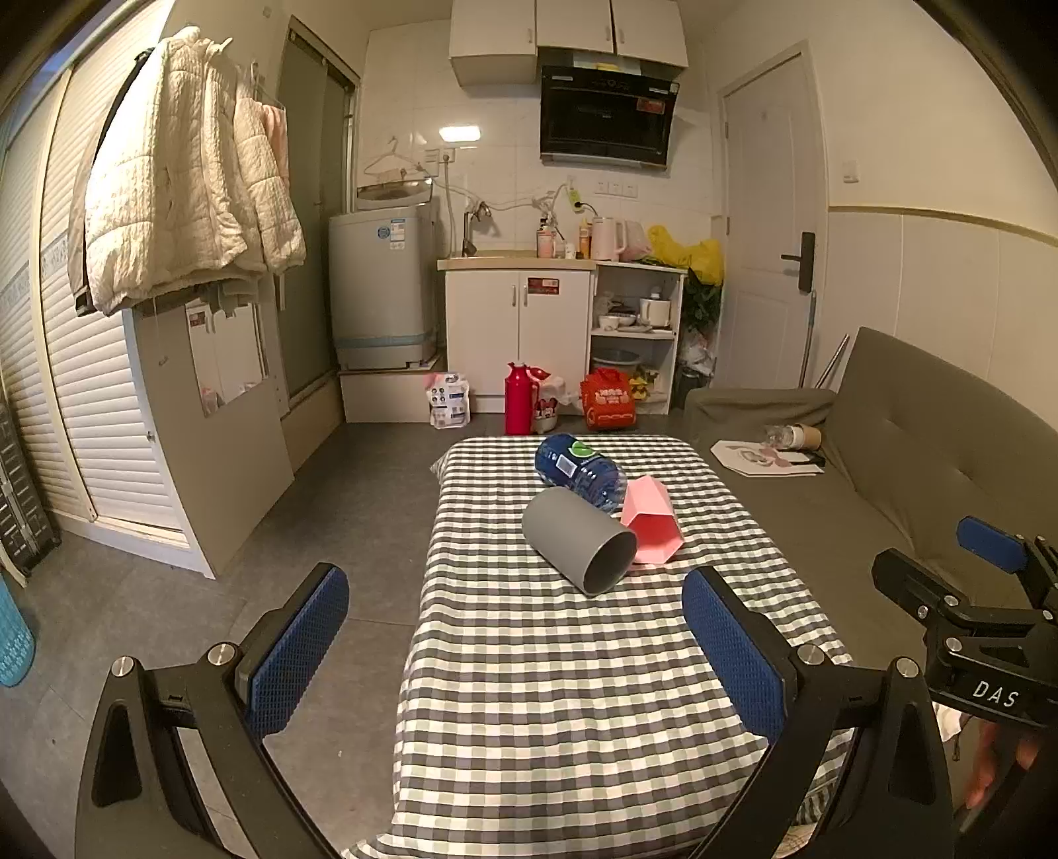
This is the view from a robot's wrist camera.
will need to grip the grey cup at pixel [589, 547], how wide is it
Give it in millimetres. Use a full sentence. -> The width across the grey cup at pixel [589, 547] works out to 68 millimetres.
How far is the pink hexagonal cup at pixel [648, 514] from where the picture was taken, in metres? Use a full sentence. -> The distance from the camera to the pink hexagonal cup at pixel [648, 514] is 0.384 metres.
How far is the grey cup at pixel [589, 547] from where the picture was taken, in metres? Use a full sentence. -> In this image, the depth of the grey cup at pixel [589, 547] is roughly 0.346 metres.
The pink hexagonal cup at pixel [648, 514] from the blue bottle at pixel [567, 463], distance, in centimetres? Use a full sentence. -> Going straight from the pink hexagonal cup at pixel [648, 514] to the blue bottle at pixel [567, 463] covers 12.8 centimetres.
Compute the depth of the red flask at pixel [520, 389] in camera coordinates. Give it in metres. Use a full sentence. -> In camera coordinates, the red flask at pixel [520, 389] has a depth of 1.685 metres.
